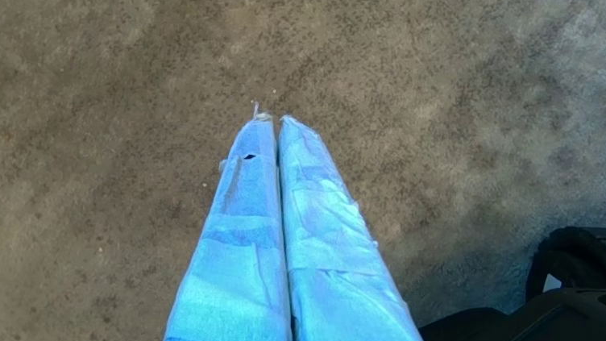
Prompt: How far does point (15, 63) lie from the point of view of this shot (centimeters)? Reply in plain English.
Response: Point (15, 63) has a depth from the camera of 46.4 centimetres.

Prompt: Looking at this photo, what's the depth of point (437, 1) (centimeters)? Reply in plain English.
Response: The camera is separated from point (437, 1) by 50.9 centimetres.

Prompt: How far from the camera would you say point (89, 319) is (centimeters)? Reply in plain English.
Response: From the lens, point (89, 319) is about 53.0 centimetres away.

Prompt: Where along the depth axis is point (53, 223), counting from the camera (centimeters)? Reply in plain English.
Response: Looking through the camera, point (53, 223) is about 50.2 centimetres away.

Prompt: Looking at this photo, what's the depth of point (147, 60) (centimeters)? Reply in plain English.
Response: The camera is separated from point (147, 60) by 48.2 centimetres.

